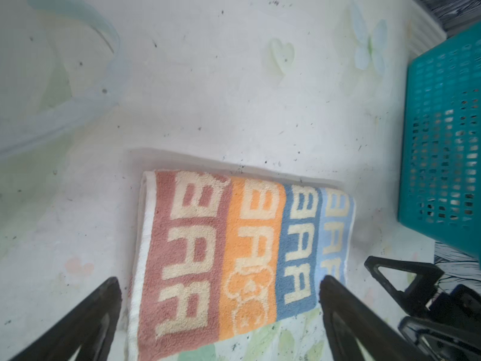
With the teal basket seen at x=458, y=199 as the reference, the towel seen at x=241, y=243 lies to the left in the picture.
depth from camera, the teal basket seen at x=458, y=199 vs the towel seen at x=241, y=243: farther
